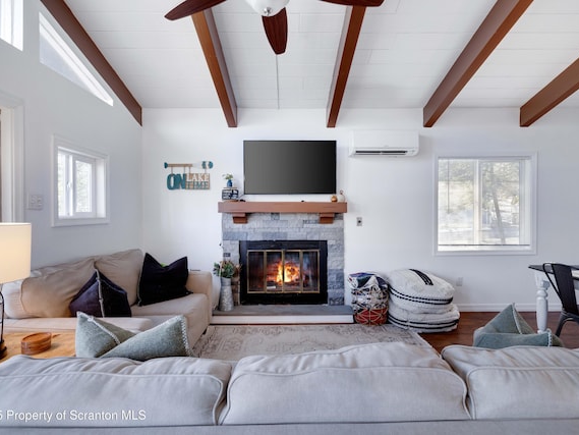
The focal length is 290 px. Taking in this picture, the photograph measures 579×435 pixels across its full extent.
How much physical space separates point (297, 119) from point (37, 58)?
2.40 metres

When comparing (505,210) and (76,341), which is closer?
(76,341)

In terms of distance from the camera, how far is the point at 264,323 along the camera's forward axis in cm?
317

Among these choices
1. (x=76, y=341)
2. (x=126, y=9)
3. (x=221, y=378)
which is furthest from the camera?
(x=126, y=9)

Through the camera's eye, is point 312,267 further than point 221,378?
Yes

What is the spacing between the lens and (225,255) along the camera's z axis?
3510mm

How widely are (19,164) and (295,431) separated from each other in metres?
2.50

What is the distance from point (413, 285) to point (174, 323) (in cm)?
267

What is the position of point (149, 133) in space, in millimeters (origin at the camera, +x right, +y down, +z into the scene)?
(-1719, -1021, 3525)

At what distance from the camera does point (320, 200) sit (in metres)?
3.53

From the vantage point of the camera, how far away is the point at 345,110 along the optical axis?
3.49 metres

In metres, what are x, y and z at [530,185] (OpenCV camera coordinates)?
(2.96, -0.39, 3.50)

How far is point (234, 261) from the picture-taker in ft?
11.5

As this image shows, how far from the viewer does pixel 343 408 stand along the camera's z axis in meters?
0.67

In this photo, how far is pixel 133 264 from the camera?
265cm

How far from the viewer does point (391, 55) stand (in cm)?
275

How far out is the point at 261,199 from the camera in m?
3.53

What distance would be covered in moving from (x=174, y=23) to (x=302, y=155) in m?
1.77

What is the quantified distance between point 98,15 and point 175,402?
302 centimetres

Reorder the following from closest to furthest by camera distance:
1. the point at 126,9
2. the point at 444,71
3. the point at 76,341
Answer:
the point at 76,341 < the point at 126,9 < the point at 444,71

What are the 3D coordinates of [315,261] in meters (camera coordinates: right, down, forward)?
(0.33, 0.55, 3.58)

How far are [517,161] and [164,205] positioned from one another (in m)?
4.42

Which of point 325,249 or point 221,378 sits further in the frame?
point 325,249
